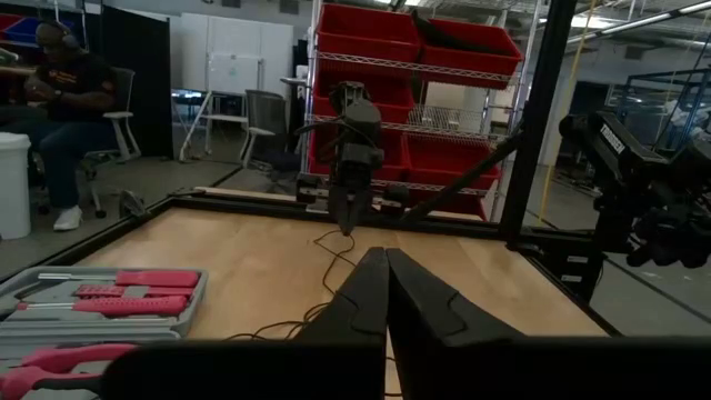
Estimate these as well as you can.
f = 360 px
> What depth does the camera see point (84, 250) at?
1.7 ft.
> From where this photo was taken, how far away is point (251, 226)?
2.3 ft.
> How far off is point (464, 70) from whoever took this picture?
6.0 ft.
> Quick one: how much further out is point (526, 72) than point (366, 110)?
4.6 ft.
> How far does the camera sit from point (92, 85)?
7.8 ft.
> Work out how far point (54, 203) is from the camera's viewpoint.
7.5 ft.
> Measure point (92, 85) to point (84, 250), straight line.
8.1 ft.
